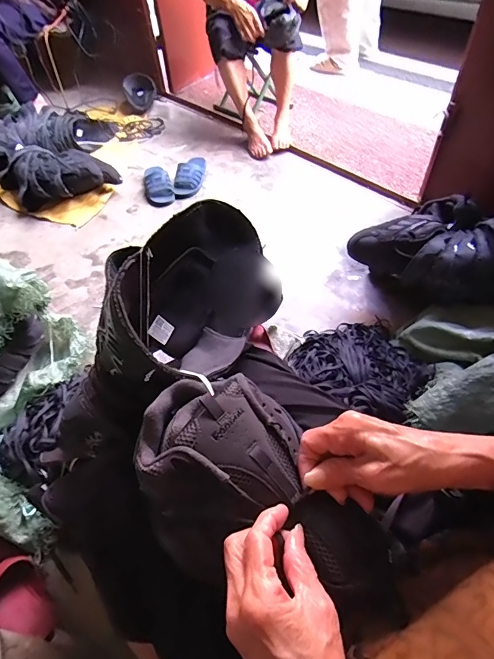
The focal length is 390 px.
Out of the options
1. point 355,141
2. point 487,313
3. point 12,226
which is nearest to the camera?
point 487,313

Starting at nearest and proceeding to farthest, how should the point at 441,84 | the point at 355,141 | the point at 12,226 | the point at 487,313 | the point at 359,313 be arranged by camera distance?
the point at 487,313 → the point at 359,313 → the point at 12,226 → the point at 355,141 → the point at 441,84

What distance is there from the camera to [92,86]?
2.045 meters

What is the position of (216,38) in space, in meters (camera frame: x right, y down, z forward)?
(-0.115, -1.091, 1.476)

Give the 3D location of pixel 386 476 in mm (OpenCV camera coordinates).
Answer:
(106, 111, 299)

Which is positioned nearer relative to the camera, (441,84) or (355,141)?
(355,141)

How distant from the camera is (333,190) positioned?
1.489 metres

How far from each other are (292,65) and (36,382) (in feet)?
7.462

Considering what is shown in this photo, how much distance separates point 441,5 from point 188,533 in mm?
2864

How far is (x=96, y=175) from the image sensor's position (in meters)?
1.424

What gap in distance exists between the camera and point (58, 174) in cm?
140.5

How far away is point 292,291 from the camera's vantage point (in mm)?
1192

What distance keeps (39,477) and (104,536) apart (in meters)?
0.453

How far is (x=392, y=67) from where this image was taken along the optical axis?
2.162 metres

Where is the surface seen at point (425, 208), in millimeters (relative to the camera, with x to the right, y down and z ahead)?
(476, -325, 1052)

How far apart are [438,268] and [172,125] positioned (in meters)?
1.528

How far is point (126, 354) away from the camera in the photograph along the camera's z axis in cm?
38.4

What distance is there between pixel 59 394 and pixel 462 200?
1.033 m

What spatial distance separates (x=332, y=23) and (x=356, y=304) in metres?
1.730

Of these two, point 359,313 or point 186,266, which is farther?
point 359,313

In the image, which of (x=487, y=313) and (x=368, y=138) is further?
(x=368, y=138)

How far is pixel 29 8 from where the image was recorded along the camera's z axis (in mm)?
1757

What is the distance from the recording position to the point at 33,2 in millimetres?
1769
